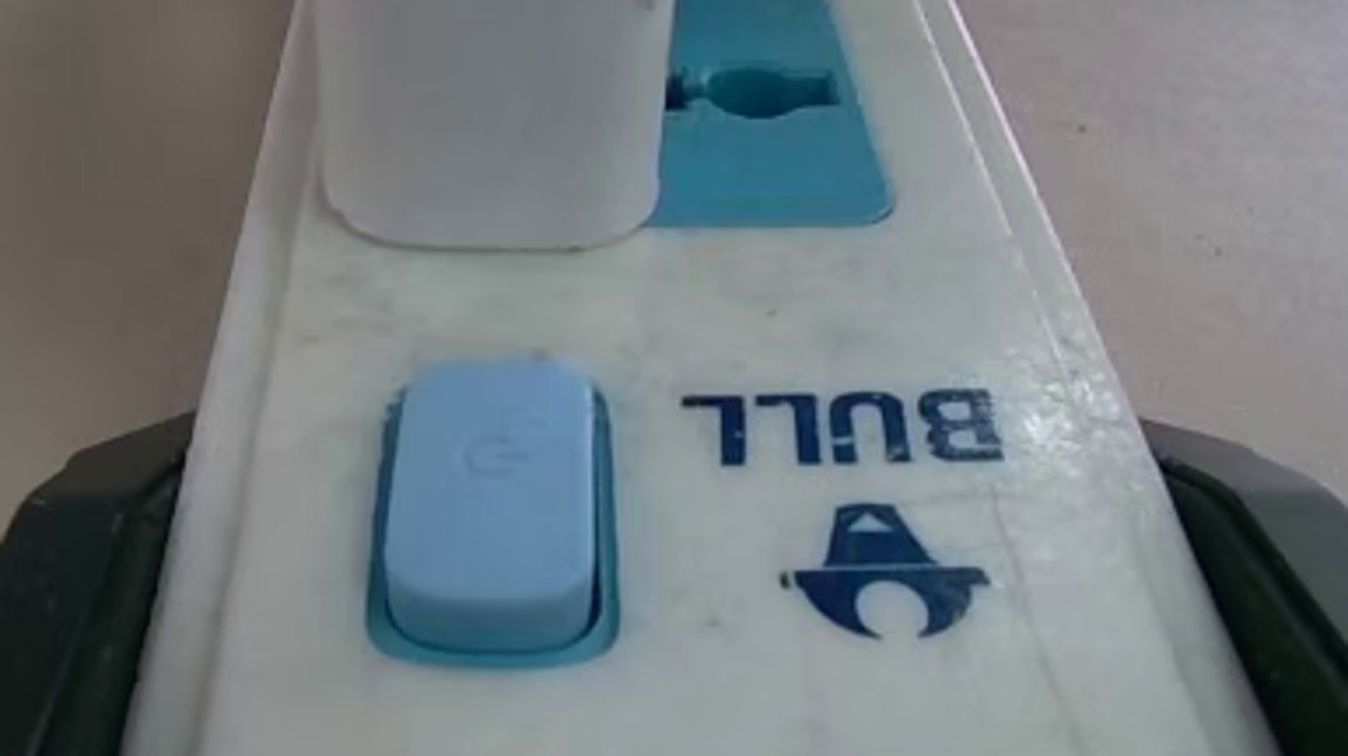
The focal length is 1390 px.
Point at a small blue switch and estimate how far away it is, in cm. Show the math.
Location: (495, 460)
Edge pixels: (379, 512), (603, 512)
Size in the image = 603 - 379 = 224 px
Physical size ~ 1.2 cm
Depth = focal length * physical size / size in the image = 1390 * 1.2 / 224 = 7.4 cm
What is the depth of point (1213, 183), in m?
0.15
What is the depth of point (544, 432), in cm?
7.6
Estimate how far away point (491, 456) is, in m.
0.07
